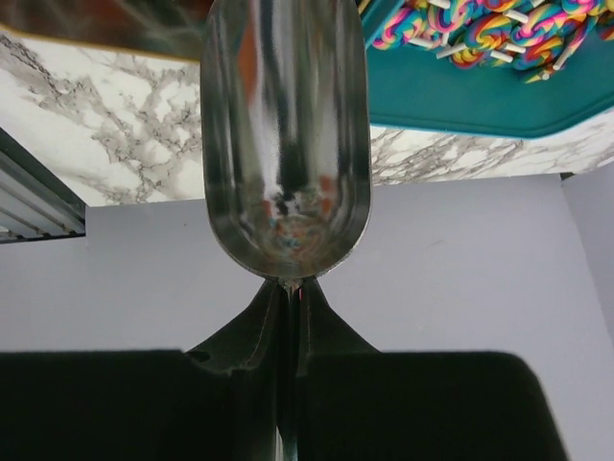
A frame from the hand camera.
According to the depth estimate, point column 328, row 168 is 118 mm from the camera.
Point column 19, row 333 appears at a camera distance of 427 mm.
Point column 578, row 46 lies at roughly 232 mm from the camera.
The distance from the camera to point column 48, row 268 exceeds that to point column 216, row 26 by 335 mm.
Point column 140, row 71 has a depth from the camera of 216 mm.
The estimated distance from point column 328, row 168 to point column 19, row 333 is 478 mm.
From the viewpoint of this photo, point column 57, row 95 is 226 mm away.
